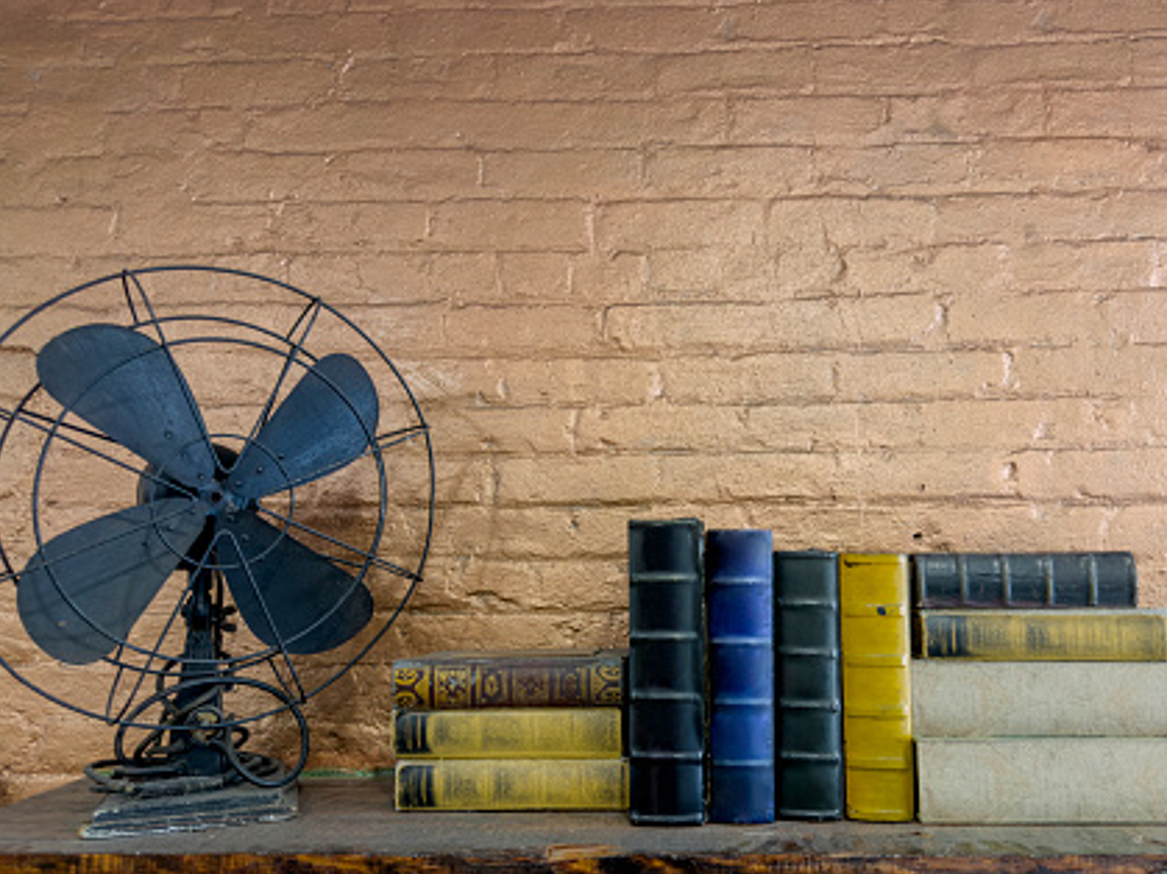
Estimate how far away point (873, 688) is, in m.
1.16
